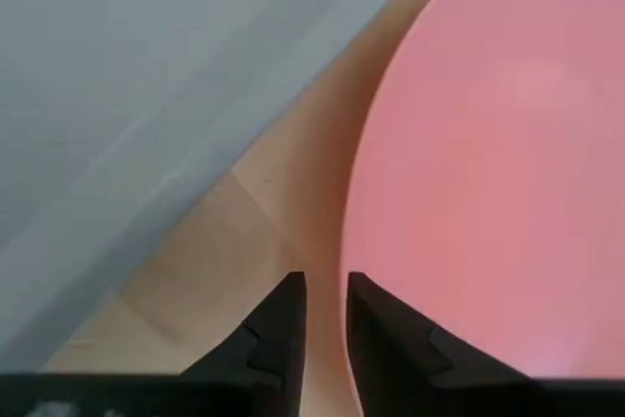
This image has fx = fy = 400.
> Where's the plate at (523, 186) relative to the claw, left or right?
right
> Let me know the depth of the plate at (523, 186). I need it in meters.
0.158
